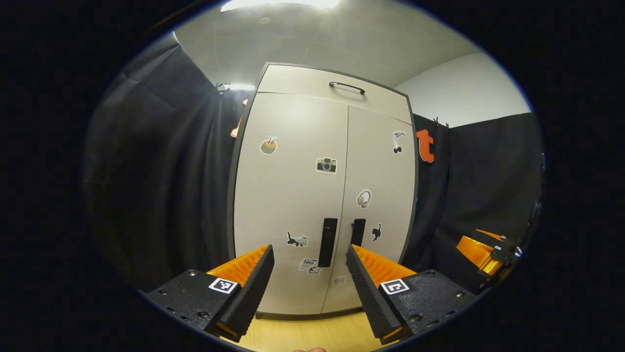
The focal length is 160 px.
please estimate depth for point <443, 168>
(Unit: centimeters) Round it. roughly 86 cm
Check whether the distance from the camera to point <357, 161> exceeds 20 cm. yes
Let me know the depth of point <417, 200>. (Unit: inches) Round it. roughly 34 in
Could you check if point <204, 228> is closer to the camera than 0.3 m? no
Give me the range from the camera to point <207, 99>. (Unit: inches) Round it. roughly 21 in
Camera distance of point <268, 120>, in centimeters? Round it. roughly 28 cm
